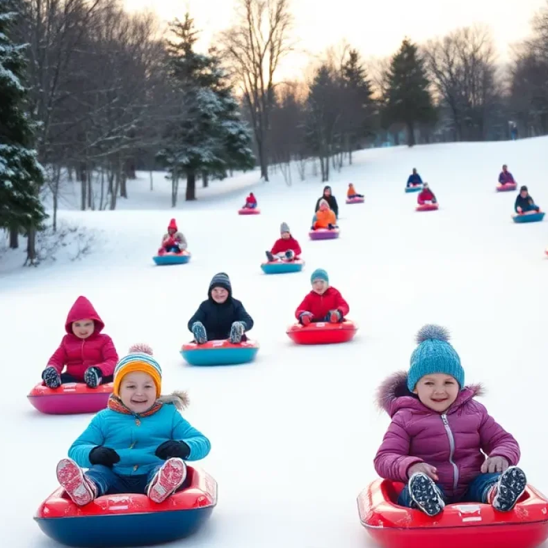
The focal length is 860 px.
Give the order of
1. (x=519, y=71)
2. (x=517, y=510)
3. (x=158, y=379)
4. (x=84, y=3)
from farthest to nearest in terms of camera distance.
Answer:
1. (x=519, y=71)
2. (x=84, y=3)
3. (x=158, y=379)
4. (x=517, y=510)

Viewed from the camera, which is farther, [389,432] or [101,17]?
[101,17]

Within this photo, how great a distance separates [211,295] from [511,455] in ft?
19.2

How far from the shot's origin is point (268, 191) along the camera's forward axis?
4311 centimetres

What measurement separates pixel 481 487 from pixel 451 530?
0.37 meters

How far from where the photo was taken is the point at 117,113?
1371 inches

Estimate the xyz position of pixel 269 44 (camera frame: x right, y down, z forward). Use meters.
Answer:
(-0.27, -13.17, 49.59)

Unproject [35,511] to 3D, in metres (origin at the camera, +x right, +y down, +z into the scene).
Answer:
(-1.28, 1.28, 4.55)

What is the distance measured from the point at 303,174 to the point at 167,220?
20.5 meters

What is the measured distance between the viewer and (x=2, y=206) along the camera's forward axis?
19.2 metres

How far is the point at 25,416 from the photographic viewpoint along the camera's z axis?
737 centimetres

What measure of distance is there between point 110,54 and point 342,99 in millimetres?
19420

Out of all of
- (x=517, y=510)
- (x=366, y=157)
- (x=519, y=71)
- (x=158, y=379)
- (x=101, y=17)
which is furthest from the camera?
(x=519, y=71)

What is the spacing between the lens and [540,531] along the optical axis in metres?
3.70

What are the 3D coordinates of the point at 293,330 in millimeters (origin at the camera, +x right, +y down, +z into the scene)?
(236, 679, 10256)

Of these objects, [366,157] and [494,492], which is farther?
[366,157]

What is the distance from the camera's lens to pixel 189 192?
44.4 metres

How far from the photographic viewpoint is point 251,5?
4898 centimetres

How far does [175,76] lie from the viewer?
42823mm

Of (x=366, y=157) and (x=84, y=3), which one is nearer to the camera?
(x=84, y=3)

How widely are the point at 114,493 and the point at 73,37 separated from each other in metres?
21.9

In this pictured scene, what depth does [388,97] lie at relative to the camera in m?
53.4

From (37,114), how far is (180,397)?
67.3 feet
